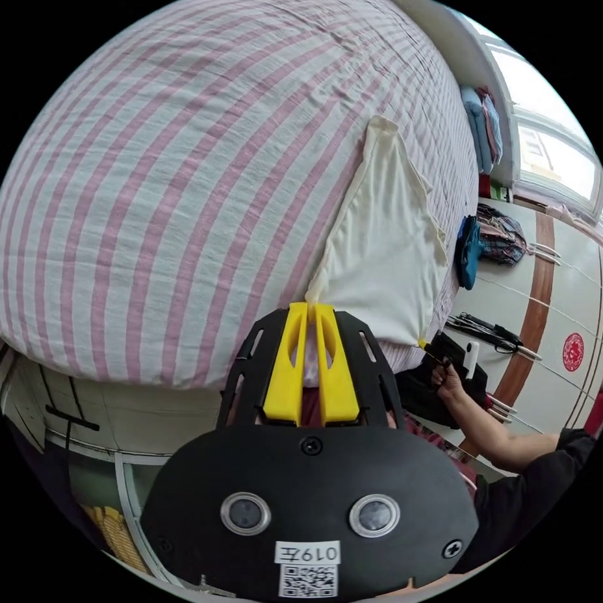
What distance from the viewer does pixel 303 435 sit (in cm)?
4.8

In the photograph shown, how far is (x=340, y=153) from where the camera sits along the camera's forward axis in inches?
6.93

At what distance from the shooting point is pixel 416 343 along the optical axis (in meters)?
0.51

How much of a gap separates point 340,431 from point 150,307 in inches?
6.28

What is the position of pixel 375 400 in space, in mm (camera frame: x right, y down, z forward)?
(29, 39, 62)

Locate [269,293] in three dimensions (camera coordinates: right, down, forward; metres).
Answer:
(-0.033, -0.009, 0.188)

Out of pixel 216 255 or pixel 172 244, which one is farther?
pixel 216 255

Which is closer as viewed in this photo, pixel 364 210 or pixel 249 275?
pixel 249 275

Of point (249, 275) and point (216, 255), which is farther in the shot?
point (249, 275)

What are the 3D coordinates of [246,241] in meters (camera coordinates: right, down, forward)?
(-0.050, -0.055, 0.158)

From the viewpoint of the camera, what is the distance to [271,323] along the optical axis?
10.1cm

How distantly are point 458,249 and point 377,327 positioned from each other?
665mm

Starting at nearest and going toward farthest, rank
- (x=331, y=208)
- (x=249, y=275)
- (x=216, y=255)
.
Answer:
(x=216, y=255) < (x=249, y=275) < (x=331, y=208)

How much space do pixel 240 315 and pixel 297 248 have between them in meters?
0.09

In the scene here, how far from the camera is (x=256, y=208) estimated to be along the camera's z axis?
0.15 m

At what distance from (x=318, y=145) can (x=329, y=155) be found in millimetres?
17

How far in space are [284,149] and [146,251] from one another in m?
0.15

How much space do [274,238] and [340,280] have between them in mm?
94

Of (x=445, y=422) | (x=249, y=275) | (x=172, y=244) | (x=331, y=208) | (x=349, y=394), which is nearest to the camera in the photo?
(x=349, y=394)

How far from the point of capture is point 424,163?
0.936 ft

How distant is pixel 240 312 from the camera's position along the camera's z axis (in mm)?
175

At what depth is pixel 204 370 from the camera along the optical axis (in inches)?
6.62

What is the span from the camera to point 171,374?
0.15 m
